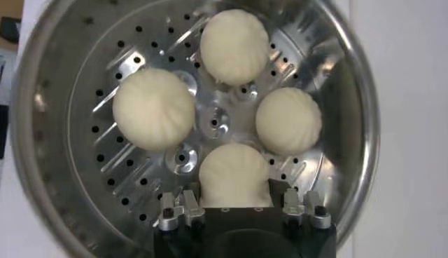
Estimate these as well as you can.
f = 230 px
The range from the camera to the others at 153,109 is 19 cm.
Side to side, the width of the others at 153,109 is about 7 cm.
